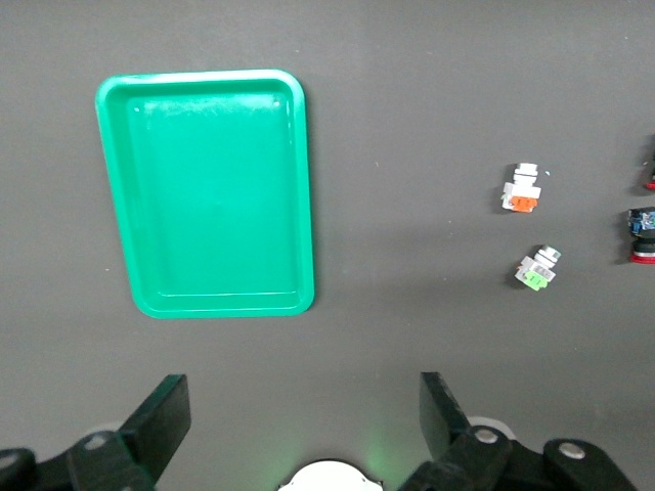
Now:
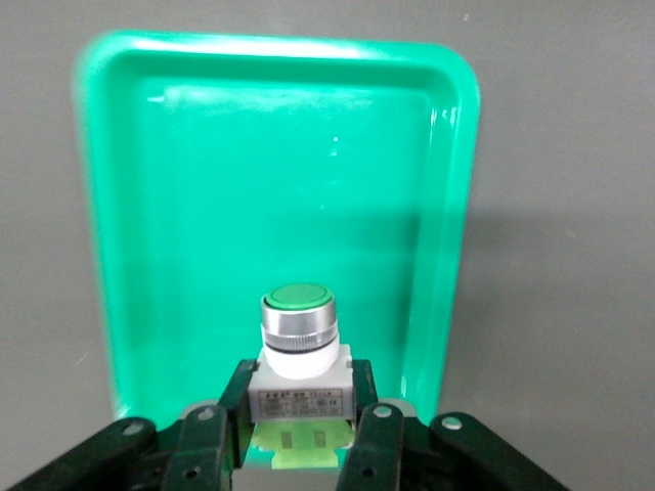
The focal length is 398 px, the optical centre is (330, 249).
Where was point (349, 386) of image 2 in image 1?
moved
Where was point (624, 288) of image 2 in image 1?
[415, 193]
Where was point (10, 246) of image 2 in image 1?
[62, 201]
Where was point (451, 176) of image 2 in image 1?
[296, 136]
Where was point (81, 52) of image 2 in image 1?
[94, 88]
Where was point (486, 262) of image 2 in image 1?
[333, 185]
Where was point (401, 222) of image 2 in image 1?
[281, 166]
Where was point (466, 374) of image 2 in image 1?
[334, 255]
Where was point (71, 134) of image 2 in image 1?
[92, 133]
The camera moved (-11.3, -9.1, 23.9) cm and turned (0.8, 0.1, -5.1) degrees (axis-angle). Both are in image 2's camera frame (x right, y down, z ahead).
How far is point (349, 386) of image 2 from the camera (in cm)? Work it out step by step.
Same point in image 1: it moved, so can't triangulate
Depth by eye ≈ 13.7 cm
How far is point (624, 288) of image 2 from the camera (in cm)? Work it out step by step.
Same point in image 1: (415, 193)
Lens distortion: small
With the camera's turn undone = (415, 193) rotated by (-0.8, -0.1, 5.1) degrees = (419, 206)
Shift in x = 419 − 624 = -205 px
Pixels from centre = 419 − 330 = 89 px
Depth = (focal length × move right − pixels from centre × move ahead) ÷ shift = (398 × (-11.3) − 89 × 23.9) ÷ (-205) = (-4497.4 − 2127.1) ÷ (-205) = -6624.5 ÷ (-205) = 32.3 cm
